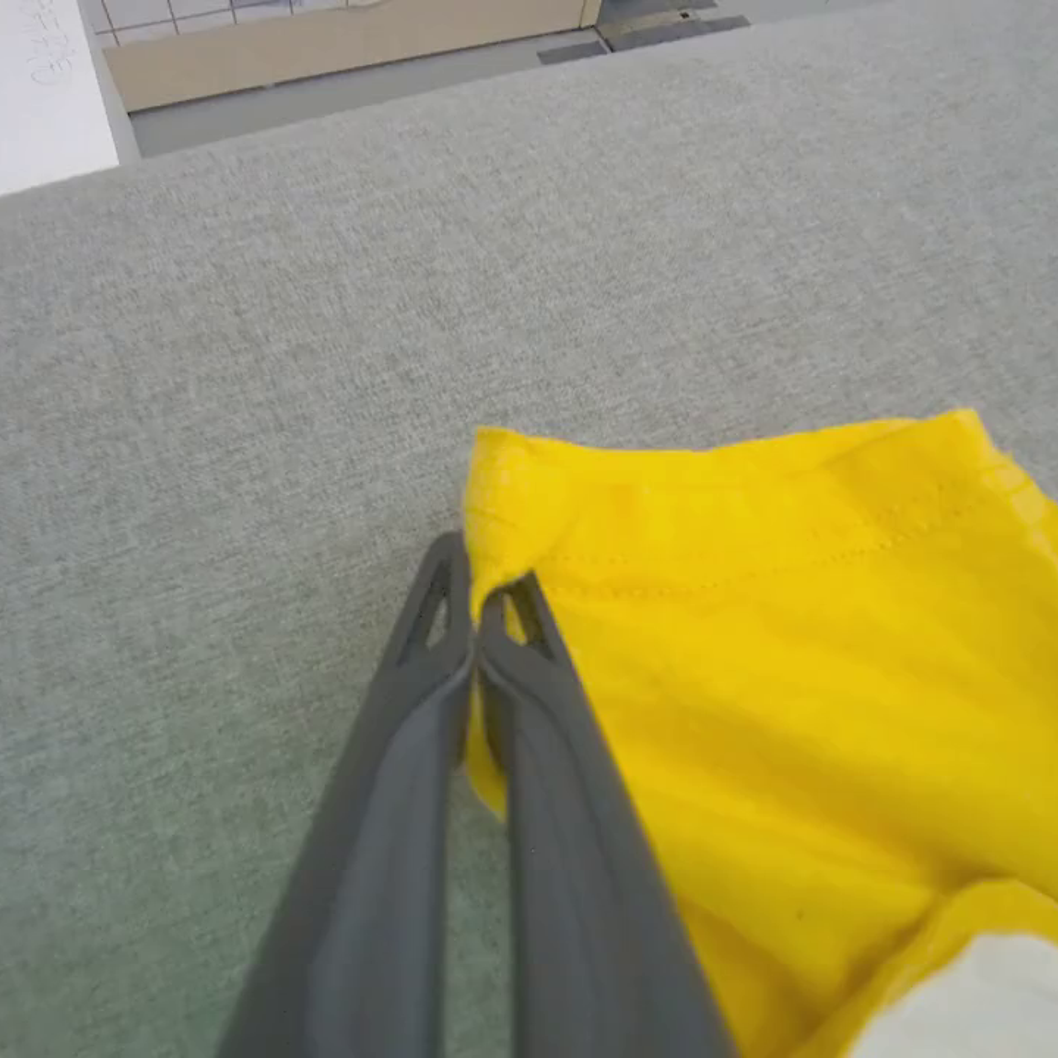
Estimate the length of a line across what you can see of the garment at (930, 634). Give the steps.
Actual size ≈ 9.5 cm
Edge pixels: (930, 420), (930, 973)
Apparent size = 973 - 420 = 553 px
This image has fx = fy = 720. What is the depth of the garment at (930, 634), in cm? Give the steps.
Distance from the camera = focal length · actual size / apparent size = 720 · 9.5 / 553 = 12.4 cm
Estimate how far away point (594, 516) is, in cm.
12.3
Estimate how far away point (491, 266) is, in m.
0.15
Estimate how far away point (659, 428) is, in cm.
13.7
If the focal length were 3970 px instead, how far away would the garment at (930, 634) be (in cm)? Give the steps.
Distance from the camera = focal length · actual size / apparent size = 3970 · 9.5 / 553 = 68.2 cm
